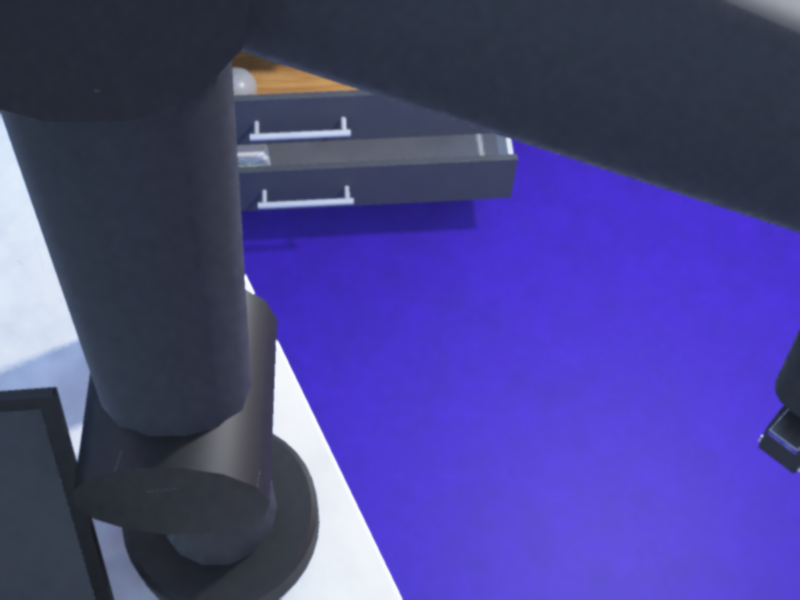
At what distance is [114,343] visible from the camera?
1.456ft

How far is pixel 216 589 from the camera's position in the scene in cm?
69.6

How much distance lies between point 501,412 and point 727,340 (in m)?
0.437

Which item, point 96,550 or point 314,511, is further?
point 314,511

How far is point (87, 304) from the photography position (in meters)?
0.423

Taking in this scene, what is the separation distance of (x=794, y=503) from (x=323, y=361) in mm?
824

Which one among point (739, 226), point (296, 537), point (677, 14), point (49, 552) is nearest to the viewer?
point (677, 14)

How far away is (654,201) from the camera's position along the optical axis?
2.062m

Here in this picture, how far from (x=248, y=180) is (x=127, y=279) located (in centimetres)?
140.4

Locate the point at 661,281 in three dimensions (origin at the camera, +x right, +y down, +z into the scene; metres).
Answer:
(0.483, -0.034, 1.969)

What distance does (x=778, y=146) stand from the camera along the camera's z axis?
1.148ft

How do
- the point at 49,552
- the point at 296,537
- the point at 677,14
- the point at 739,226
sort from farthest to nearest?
the point at 739,226 > the point at 296,537 > the point at 49,552 > the point at 677,14

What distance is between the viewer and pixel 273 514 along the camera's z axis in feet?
2.342

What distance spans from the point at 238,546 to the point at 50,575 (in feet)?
0.380

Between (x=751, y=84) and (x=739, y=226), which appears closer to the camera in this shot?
(x=751, y=84)

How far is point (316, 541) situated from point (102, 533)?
151 millimetres

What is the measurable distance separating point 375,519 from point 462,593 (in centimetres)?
18.2

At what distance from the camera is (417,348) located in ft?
6.199

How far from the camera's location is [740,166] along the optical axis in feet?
1.160

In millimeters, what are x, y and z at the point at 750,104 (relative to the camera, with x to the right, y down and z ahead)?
(111, -62, 338)

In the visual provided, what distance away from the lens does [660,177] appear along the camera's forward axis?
1.184 ft

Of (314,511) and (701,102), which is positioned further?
(314,511)

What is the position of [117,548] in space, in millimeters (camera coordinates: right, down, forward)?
(-197, 173, 744)
